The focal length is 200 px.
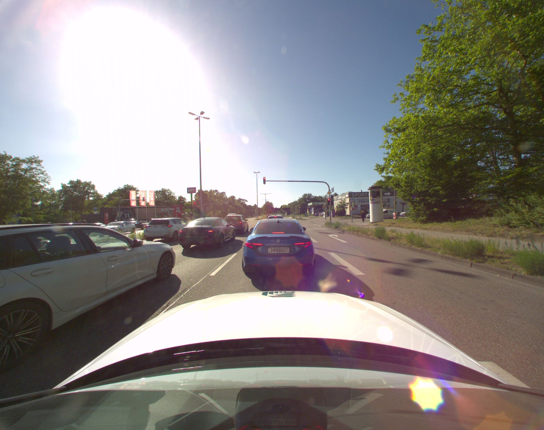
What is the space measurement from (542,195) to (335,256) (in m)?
9.69

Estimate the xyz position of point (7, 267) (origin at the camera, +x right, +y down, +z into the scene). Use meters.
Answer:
(-2.85, 0.56, 2.16)

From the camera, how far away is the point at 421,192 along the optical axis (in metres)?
14.7

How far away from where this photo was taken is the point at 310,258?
15.5 ft

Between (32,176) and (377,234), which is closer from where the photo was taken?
(377,234)

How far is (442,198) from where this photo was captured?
44.2ft

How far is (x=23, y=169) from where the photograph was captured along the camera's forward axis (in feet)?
69.7

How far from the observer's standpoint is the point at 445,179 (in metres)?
12.6

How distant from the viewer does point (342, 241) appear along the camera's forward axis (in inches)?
442

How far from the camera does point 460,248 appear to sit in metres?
6.28

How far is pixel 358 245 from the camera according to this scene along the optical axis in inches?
379

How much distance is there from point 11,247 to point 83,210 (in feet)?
333

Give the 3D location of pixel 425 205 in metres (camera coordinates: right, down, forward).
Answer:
(10.85, -0.63, 14.75)

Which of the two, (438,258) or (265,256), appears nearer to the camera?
(265,256)

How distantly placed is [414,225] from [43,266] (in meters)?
18.3

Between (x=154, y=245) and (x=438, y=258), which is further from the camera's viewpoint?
(x=438, y=258)

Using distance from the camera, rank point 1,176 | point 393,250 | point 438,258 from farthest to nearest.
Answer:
point 1,176, point 393,250, point 438,258

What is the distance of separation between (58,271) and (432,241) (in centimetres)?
1122

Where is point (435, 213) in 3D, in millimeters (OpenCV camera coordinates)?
(11546, 6, 14714)

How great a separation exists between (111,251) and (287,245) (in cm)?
329

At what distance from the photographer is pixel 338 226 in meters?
19.6

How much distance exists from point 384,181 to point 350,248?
3221 inches

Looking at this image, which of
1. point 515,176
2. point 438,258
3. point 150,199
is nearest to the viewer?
point 438,258
